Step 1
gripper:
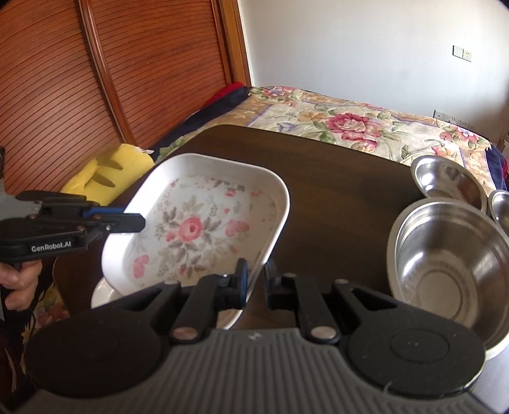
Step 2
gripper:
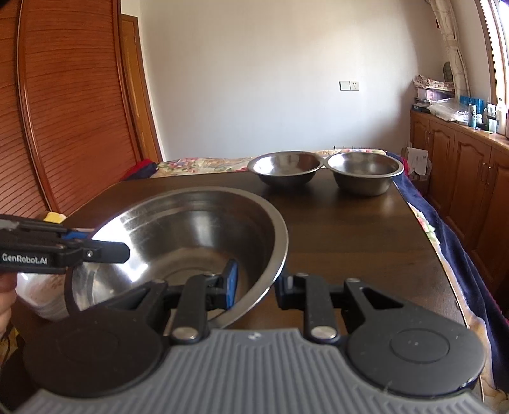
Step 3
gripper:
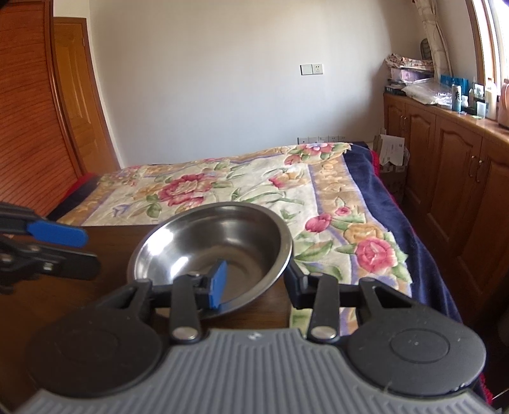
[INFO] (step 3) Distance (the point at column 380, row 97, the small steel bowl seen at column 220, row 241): 198.3 centimetres.
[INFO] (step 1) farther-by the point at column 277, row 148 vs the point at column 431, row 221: 21.0 centimetres.
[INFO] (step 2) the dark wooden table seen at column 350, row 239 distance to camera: 25.1 centimetres.
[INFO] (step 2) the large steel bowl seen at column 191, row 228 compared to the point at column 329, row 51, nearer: The large steel bowl seen at column 191, row 228.
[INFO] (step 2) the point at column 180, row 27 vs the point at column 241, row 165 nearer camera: The point at column 241, row 165.
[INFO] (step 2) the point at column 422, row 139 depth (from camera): 154.2 centimetres.
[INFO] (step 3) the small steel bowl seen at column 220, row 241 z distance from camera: 19.5 centimetres.
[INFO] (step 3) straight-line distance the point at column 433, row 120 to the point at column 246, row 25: 147.7 centimetres.
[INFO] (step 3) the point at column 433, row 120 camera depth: 95.9 centimetres.
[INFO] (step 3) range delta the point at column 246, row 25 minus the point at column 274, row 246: 125.8 centimetres.
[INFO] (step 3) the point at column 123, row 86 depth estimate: 173.2 centimetres.
